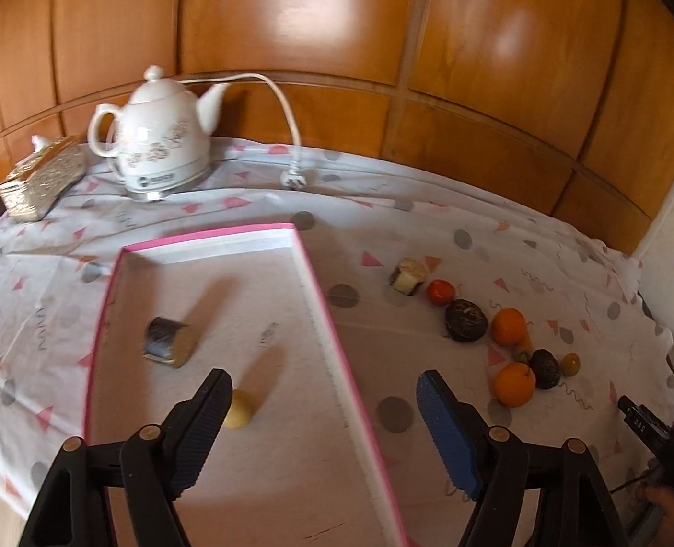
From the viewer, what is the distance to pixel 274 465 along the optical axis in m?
0.157

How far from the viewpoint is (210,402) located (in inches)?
3.40

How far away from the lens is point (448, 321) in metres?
0.265

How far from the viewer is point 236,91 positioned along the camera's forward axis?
15.98 inches

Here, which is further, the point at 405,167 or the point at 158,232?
the point at 405,167

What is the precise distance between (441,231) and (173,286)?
335 millimetres

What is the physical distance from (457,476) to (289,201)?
32.9 centimetres

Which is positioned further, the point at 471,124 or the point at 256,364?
the point at 471,124

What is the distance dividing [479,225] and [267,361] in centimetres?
34.3

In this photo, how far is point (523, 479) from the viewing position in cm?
4.8

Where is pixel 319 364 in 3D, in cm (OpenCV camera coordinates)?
(-1.3, 6.9, 21.8)

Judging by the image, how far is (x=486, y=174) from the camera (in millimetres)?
468

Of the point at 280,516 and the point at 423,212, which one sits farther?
the point at 423,212

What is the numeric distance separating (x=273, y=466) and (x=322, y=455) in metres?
0.033

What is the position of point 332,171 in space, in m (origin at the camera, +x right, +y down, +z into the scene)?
(-0.006, -0.166, 0.459)

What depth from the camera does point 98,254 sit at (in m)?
0.265

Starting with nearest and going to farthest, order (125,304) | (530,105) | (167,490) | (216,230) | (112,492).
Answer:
(167,490) → (112,492) → (125,304) → (216,230) → (530,105)

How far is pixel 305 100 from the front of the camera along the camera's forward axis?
41.8cm

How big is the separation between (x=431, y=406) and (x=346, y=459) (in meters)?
0.105

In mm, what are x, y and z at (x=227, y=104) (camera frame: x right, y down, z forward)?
(-182, -294, 422)

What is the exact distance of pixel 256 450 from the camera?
0.162 m

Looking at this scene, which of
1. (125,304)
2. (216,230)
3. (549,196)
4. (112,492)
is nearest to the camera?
(112,492)

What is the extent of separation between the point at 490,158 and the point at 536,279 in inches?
8.96
